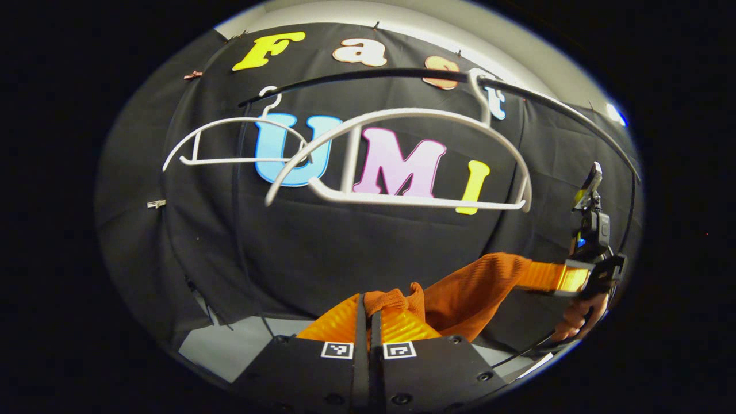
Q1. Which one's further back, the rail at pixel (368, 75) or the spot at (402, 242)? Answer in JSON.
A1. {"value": "spot at (402, 242)"}

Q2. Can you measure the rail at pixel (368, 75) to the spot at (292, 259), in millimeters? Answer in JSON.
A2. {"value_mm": 768}

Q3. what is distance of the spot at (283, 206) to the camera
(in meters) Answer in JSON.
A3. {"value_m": 0.638}

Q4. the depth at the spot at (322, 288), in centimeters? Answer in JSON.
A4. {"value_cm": 80.9}

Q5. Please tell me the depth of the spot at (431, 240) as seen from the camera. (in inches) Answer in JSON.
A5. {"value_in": 31.7}

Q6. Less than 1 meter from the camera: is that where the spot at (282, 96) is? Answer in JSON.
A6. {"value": true}

